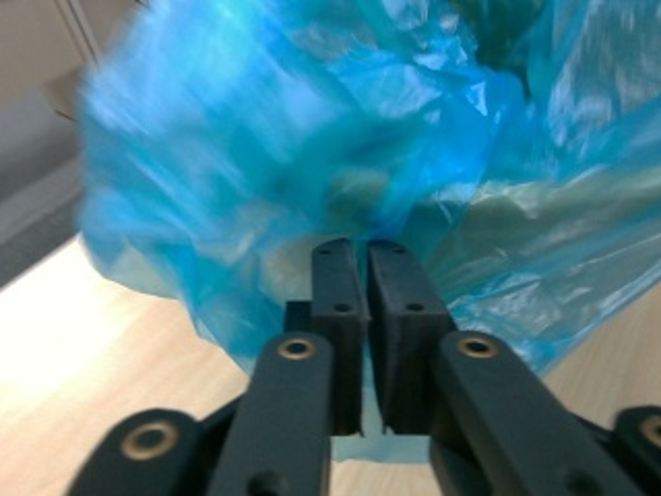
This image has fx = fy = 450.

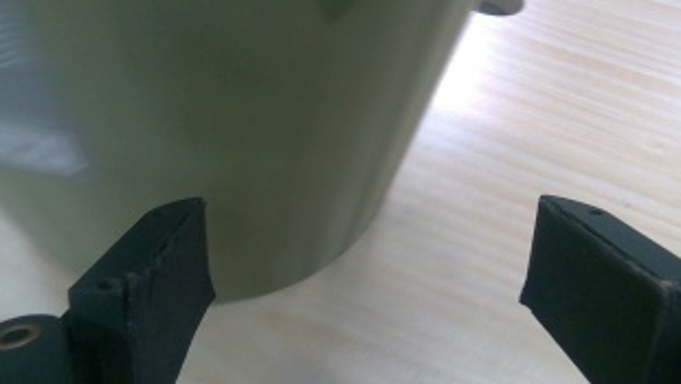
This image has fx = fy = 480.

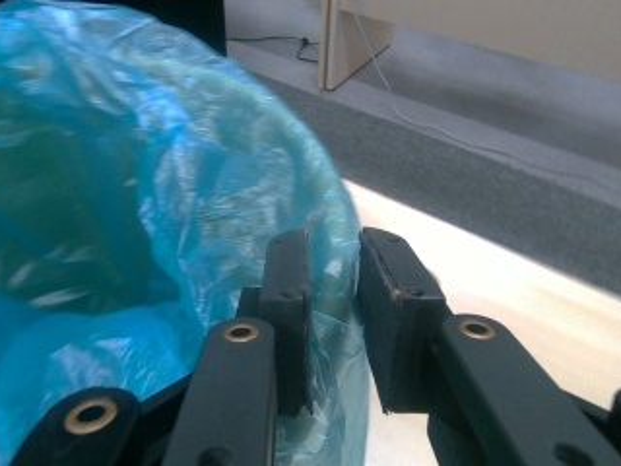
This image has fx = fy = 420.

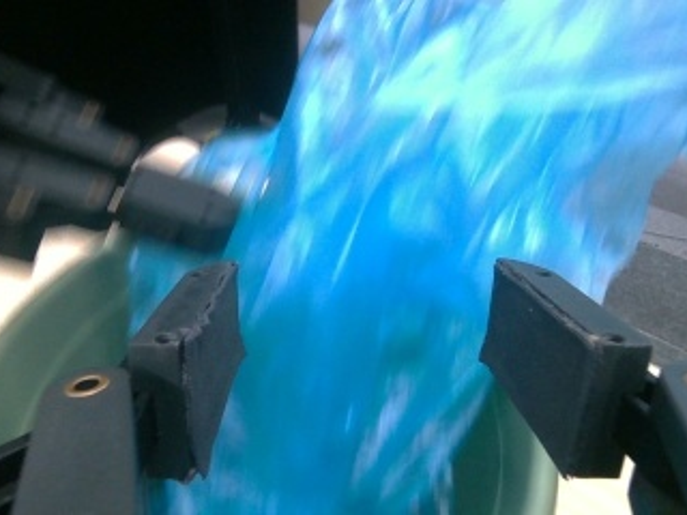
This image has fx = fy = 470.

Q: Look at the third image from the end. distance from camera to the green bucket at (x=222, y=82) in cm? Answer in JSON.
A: {"value_cm": 8.5}
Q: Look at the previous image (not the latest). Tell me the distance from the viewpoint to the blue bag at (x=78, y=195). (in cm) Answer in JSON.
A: {"value_cm": 19.6}
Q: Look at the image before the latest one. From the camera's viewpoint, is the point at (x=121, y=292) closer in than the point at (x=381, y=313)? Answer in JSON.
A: {"value": false}
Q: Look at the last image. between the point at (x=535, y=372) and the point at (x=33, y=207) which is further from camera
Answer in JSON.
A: {"value": "point at (x=33, y=207)"}
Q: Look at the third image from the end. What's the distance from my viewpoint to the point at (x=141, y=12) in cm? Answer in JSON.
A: {"value_cm": 7.1}
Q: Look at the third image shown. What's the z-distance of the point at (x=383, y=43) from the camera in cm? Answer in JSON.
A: {"value_cm": 194.3}
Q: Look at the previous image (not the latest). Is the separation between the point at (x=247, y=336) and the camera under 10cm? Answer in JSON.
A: {"value": true}
